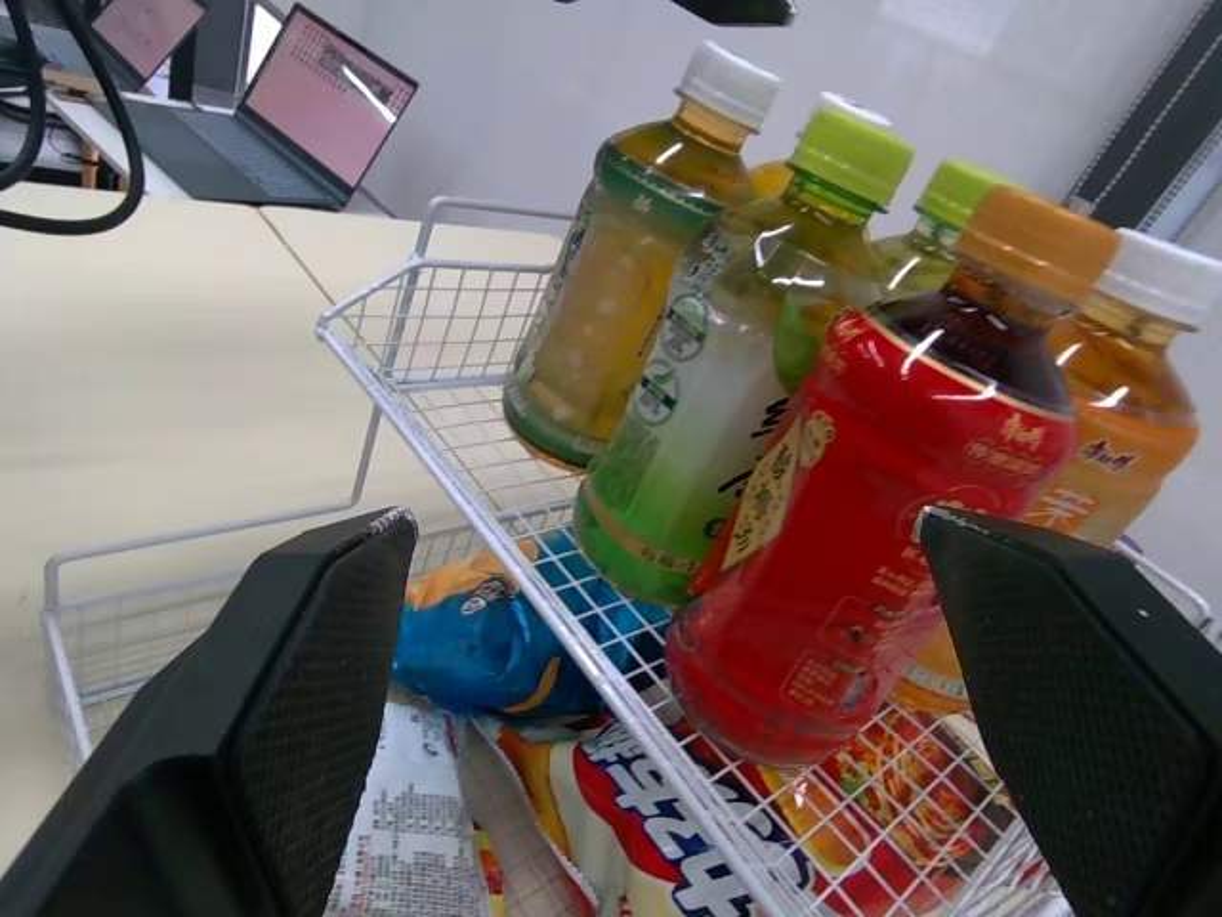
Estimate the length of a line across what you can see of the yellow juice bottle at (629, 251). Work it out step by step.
Physical size ≈ 16.2 cm
Endpoints: (520, 435), (743, 62)
Size in pixels = √((743 - 520)² + (435 - 62)²) = 435 px
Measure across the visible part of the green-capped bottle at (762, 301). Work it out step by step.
Physical size ≈ 16.9 cm
Endpoints: (597, 563), (878, 118)
Size in pixels = √((878 - 597)² + (563 - 118)²) = 526 px
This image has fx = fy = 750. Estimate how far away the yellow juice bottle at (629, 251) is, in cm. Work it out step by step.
Depth = focal length · physical size / size in pixels = 750 · 16.2 / 435 = 27.9 cm
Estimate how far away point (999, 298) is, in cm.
17.3
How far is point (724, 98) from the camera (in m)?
0.251
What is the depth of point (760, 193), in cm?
26.4
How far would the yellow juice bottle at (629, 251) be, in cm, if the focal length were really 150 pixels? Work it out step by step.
Depth = focal length · physical size / size in pixels = 150 · 16.2 / 435 = 5.6 cm
